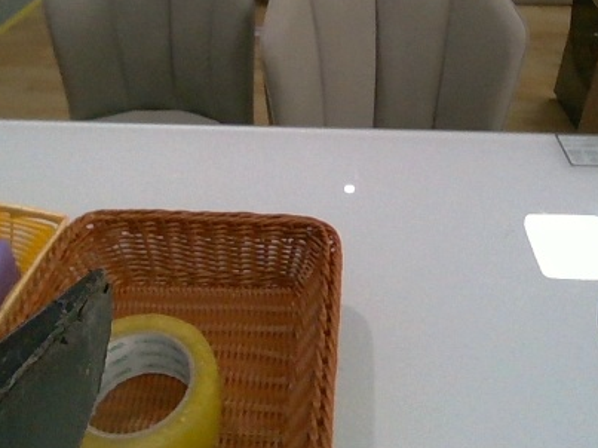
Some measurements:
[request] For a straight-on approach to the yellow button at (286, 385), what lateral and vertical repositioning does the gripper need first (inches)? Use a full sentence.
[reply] I'd need a view that shows the yellow button, and this one doesn't.
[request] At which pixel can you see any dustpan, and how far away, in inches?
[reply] I can't spot any dustpan.
[request] basket visible? True or false?
[reply] True.
